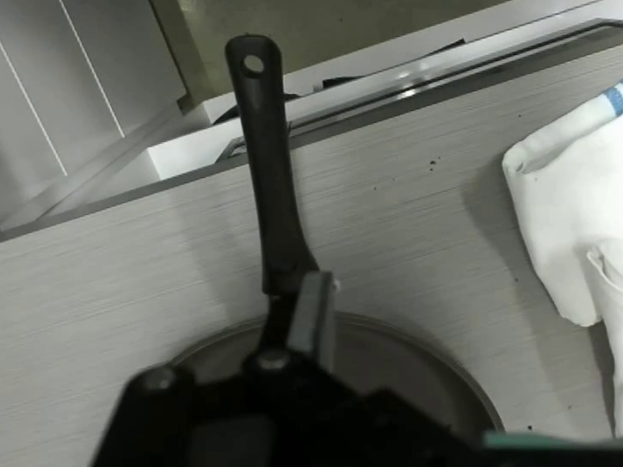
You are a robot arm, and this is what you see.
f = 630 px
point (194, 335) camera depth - 534 mm
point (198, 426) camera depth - 102 mm
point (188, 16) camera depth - 1376 mm
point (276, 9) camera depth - 1358 mm
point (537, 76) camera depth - 437 mm
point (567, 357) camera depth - 516 mm
